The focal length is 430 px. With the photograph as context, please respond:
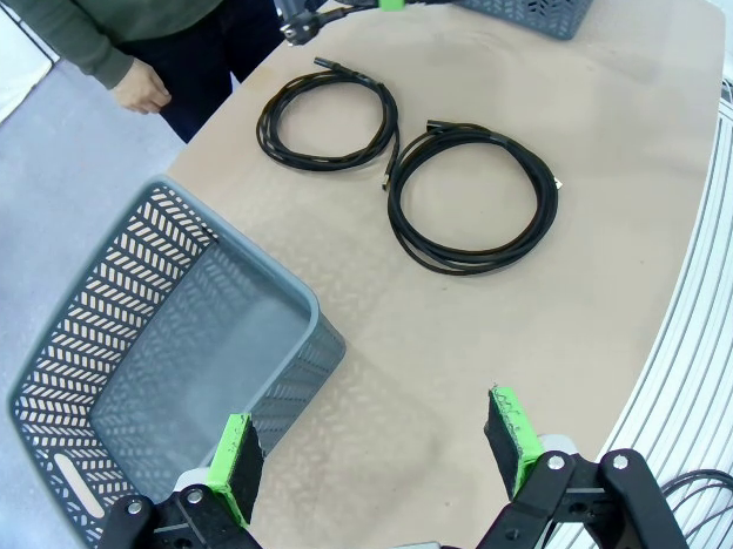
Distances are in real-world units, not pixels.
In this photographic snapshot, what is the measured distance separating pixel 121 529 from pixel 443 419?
0.322 metres

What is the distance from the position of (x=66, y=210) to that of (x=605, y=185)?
2.113 meters

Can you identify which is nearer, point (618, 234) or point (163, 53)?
point (618, 234)

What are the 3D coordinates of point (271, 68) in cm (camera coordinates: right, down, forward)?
(-13.4, -29.2, 54.5)

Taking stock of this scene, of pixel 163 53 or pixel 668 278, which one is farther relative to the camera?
pixel 163 53

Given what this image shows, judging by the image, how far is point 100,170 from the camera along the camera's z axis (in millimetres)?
1684

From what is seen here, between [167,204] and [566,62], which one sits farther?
[566,62]

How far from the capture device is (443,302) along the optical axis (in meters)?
0.395

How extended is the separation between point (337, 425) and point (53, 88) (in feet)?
9.892

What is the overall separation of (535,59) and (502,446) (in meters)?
0.513

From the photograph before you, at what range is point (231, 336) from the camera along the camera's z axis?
42.8 cm

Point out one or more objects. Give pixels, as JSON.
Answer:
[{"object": "grey lattice basket", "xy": [244, 255]}]

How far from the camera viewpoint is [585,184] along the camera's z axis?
40.2 centimetres

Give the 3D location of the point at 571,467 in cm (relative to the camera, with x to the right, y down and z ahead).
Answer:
(4.8, 4.5, 8.4)

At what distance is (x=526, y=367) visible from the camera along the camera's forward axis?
360 millimetres

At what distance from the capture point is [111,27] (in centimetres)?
53.7

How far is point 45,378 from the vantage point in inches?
13.67

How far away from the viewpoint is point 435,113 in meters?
0.465
